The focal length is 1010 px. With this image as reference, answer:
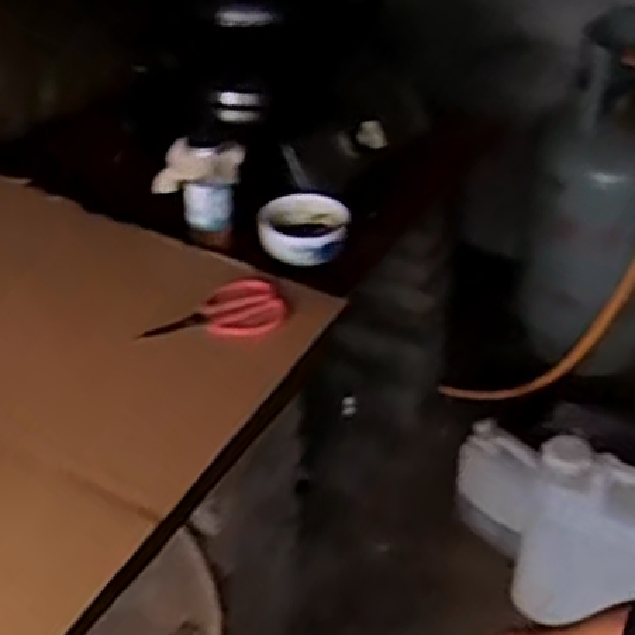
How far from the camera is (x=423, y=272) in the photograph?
168.4 cm

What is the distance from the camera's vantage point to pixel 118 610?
1381 mm

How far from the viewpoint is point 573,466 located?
4.661ft

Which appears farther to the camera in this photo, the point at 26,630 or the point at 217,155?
the point at 217,155

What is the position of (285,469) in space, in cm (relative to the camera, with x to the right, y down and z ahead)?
(-4.7, 21.9, 144.1)

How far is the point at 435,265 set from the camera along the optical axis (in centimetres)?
168.0

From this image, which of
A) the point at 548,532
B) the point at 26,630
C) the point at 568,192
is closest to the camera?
the point at 26,630

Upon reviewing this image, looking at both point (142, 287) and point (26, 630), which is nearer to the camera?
point (26, 630)

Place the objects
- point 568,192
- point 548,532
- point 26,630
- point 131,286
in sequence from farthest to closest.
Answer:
point 568,192 > point 548,532 > point 131,286 > point 26,630

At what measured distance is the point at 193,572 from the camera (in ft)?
4.294

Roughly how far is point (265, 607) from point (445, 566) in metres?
0.317

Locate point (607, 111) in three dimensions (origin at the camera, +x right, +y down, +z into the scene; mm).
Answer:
(462, -327, 1631)

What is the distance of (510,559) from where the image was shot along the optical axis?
1.654 metres

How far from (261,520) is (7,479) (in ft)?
2.157

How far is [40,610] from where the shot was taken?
795mm

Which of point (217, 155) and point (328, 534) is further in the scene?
point (328, 534)

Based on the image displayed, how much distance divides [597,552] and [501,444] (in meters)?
0.253

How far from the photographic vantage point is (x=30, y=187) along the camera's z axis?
127.1 cm

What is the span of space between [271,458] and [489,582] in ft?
1.548

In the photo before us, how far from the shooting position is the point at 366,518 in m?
1.716

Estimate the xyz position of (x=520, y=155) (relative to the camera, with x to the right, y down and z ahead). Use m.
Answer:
(0.320, -0.256, 1.612)

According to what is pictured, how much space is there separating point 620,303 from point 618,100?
40.3 cm

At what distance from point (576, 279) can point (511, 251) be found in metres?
0.152
